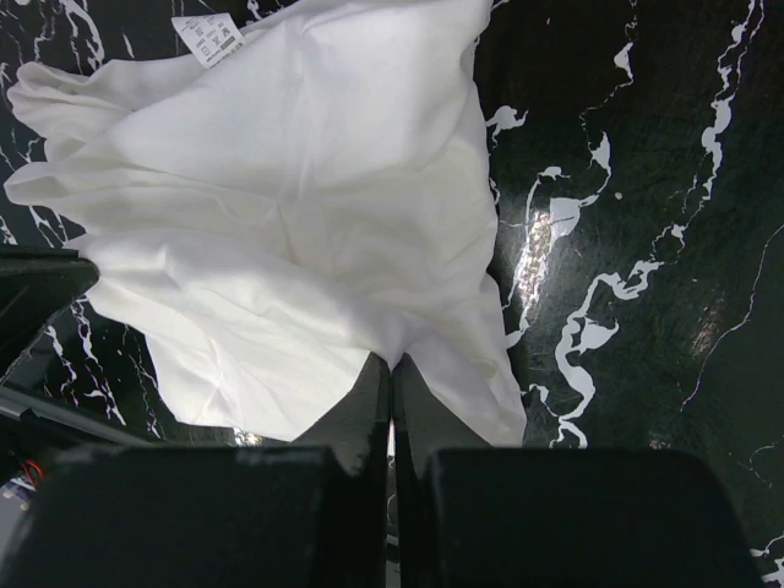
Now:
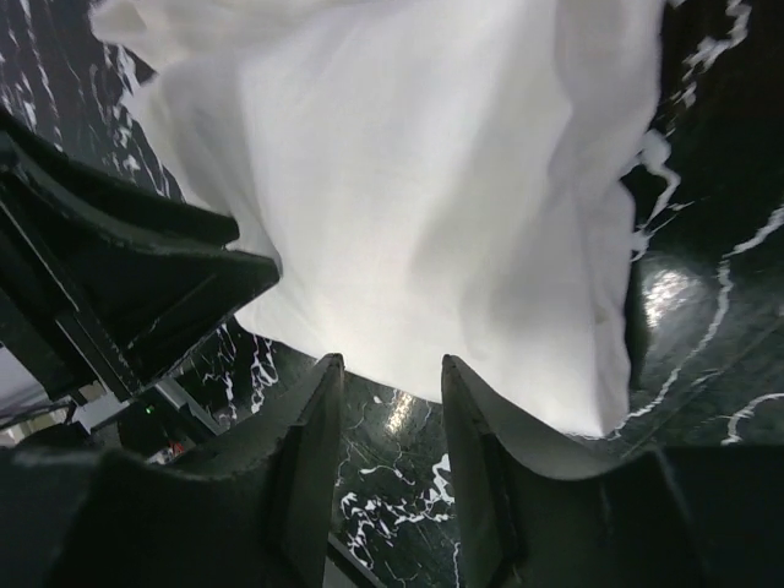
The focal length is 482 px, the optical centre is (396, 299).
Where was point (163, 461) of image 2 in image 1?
[16, 486]
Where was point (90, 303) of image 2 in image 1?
out of view
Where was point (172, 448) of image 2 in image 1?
[25, 471]
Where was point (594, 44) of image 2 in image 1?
out of view
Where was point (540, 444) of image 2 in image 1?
on the gripper
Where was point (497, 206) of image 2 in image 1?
out of view
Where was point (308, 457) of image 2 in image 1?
on the gripper
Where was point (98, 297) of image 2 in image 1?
out of view
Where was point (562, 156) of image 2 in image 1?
out of view
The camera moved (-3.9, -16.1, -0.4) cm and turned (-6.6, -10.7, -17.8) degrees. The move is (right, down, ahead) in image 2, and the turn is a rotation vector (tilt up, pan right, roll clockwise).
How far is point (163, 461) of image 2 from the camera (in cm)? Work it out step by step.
In image 1: (16, 486)
Lens distortion: small
Without the rotation = (16, 486) rotated by (6.6, 10.7, 17.8) degrees = (126, 314)
Parallax in y = 314 - 461 = -147 px
Pixels from centre = 314 - 299 = 15 px
Depth = (focal length * move down - pixels from centre * move ahead) / parallax = (482 * (-16.1) - 15 * (-0.4)) / (-147) = (-7760.2 - (-6)) / (-147) = -7754.2 / (-147) = 52.7 cm
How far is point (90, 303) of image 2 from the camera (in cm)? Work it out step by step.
In image 1: out of view, so can't triangulate
Estimated depth ≈ 16.7 cm
